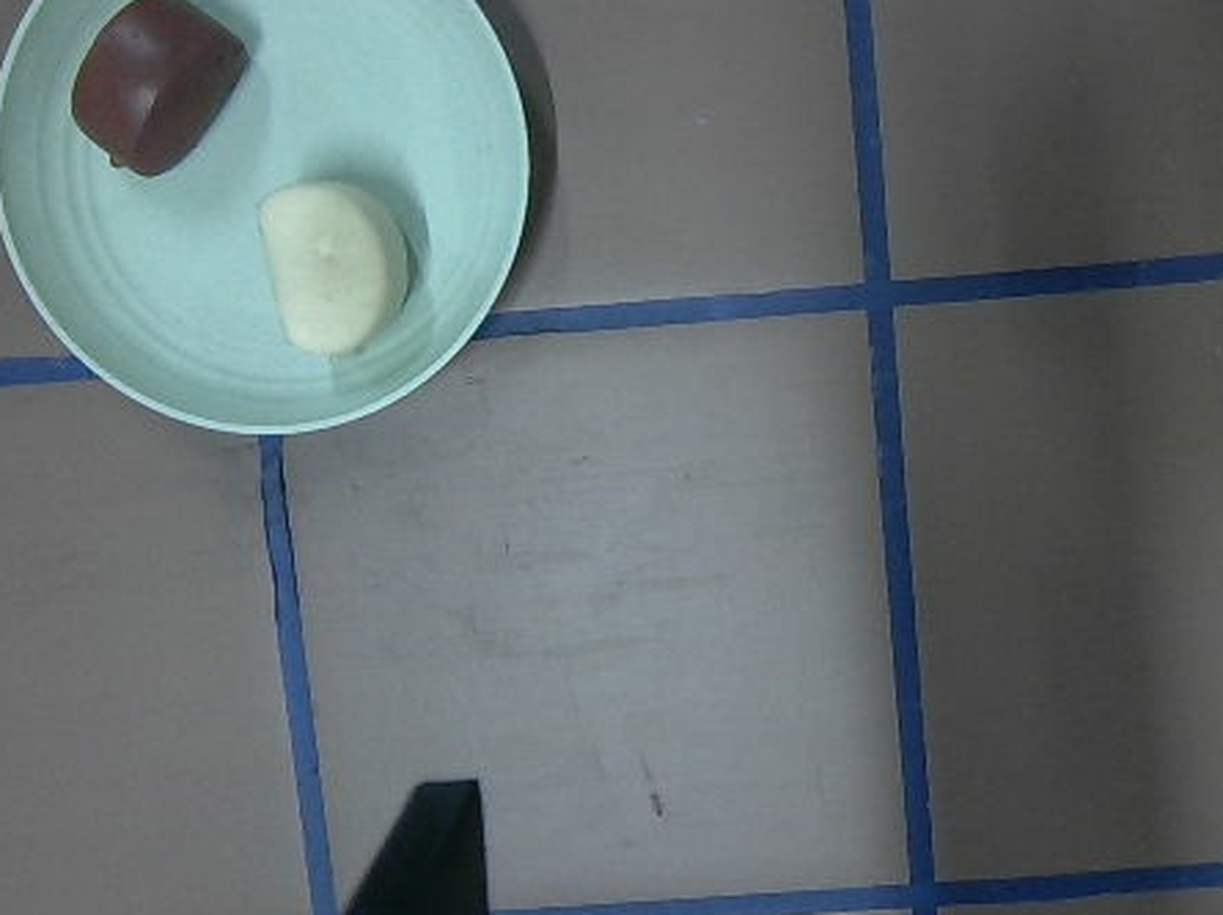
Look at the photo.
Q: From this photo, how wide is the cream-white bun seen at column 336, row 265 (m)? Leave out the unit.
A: 0.047
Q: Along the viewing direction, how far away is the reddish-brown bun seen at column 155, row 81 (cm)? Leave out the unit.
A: 44.7
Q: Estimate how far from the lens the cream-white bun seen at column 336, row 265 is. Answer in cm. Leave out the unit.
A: 45.0
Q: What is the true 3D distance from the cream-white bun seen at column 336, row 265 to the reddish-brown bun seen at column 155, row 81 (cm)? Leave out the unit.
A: 9.0
